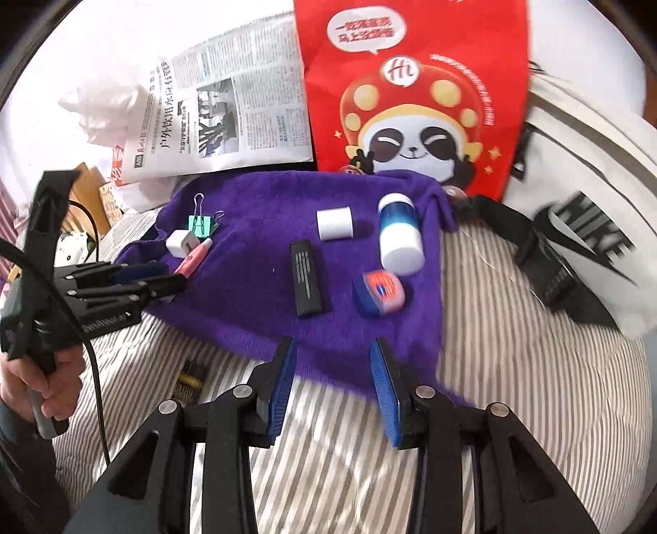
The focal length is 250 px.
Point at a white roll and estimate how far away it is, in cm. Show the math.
Location: (334, 223)
Edge pixels: (318, 226), (352, 222)
Size in the image = √((352 - 318)² + (226 - 222)²) = 34 px
Real size ≈ 3.2 cm
Distance = focal length × real size / size in the image = 250 × 3.2 / 34 = 23.5 cm
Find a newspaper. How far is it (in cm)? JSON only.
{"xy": [224, 104], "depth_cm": 24.1}
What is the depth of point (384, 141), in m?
0.232
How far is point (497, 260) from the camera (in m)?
0.218
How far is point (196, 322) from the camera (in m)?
0.162
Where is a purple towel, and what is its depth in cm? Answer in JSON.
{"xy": [236, 303], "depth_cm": 21.0}
